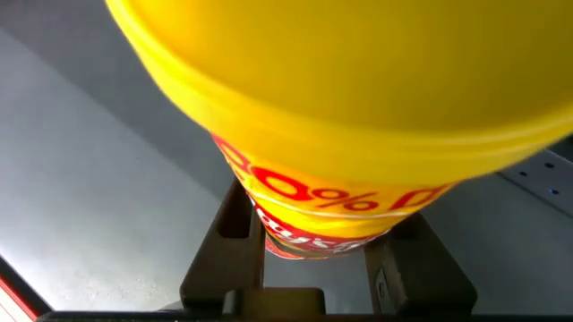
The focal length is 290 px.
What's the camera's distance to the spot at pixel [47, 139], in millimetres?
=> 274 millimetres
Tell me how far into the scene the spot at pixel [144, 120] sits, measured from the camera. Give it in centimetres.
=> 27.4 centimetres
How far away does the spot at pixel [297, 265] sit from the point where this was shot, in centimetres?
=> 21.8 centimetres
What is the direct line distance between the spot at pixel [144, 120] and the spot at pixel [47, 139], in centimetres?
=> 9.3 centimetres
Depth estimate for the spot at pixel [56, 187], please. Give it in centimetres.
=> 25.7 centimetres
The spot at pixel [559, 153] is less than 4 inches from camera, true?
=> no
